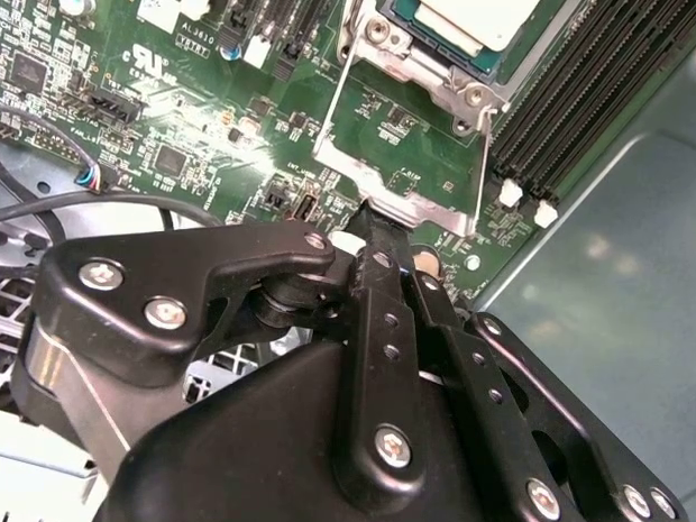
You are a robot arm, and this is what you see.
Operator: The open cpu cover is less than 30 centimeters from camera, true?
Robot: yes
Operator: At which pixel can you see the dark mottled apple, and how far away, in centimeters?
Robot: I can't tell, because I don't see any dark mottled apple.
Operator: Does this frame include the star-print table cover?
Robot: no
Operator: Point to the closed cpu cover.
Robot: The camera can't see the closed cpu cover from here.
